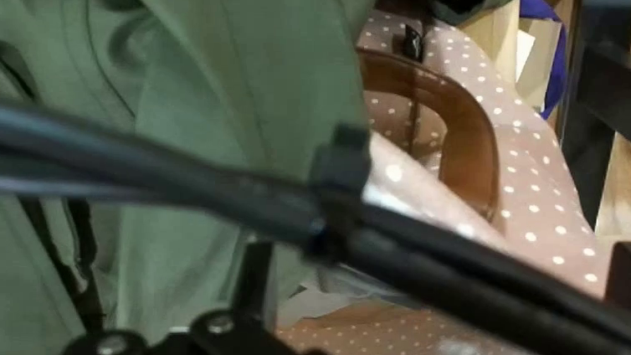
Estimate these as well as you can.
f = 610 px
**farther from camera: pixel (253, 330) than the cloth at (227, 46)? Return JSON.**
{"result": false}

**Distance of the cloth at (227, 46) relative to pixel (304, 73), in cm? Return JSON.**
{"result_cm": 3}

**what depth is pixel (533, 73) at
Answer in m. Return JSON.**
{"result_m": 0.77}

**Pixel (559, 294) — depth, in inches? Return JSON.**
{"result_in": 3}

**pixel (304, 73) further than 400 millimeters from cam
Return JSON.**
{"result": false}

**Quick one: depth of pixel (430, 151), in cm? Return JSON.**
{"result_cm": 40}

